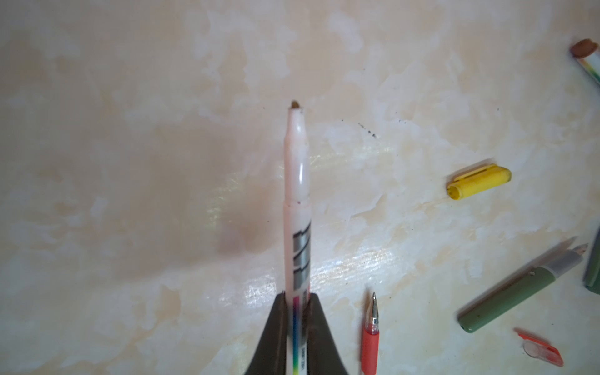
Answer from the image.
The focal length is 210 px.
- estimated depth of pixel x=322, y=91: 13 cm
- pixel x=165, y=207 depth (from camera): 12 cm
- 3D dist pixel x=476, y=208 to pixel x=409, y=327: 10 cm
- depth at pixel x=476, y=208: 16 cm
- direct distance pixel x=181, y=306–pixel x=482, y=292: 22 cm
